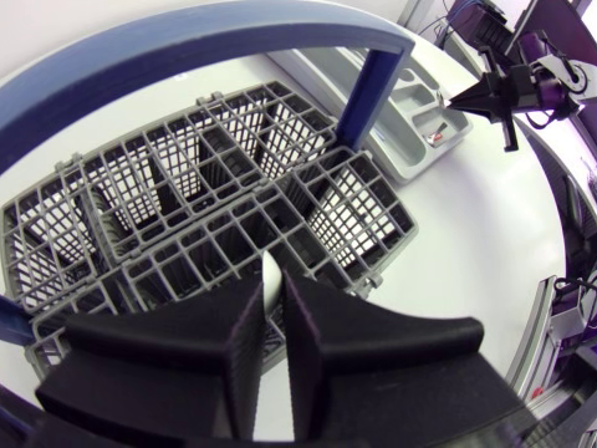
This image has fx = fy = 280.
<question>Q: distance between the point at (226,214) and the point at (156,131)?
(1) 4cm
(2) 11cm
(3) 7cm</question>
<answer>(3) 7cm</answer>
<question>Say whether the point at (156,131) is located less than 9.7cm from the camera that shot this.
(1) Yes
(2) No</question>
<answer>(2) No</answer>
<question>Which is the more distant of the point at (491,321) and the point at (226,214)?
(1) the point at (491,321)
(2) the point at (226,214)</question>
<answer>(1) the point at (491,321)</answer>
